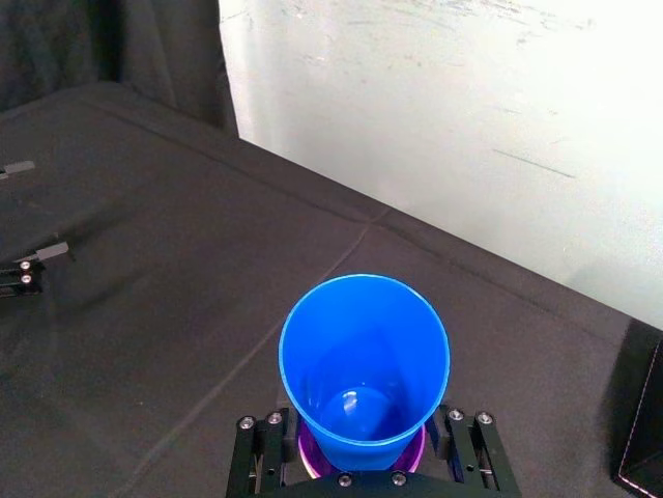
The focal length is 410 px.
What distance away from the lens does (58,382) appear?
1.053 feet

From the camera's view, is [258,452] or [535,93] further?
[535,93]

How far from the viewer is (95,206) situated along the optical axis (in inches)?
18.47

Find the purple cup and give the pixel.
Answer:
(308, 452)

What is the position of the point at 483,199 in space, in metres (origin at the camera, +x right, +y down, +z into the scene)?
(0.251, -0.095, 0.693)

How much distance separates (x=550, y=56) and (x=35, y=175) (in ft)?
2.186

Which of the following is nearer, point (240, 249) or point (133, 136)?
point (240, 249)

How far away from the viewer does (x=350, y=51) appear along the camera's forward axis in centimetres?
69.2

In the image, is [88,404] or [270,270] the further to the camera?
[270,270]

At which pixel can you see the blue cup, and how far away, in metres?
[363,363], 0.188 metres

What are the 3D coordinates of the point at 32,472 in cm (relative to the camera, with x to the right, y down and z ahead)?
(-20.7, 14.8, 27.6)

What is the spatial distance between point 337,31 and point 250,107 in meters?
0.337

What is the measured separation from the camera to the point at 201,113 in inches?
30.99

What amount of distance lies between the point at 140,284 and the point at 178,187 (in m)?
0.152

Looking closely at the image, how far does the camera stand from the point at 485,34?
54.1cm

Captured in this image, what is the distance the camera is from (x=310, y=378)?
179 mm

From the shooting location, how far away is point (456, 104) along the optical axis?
2.051 ft

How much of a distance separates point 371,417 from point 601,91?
0.514 m

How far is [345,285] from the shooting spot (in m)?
0.166
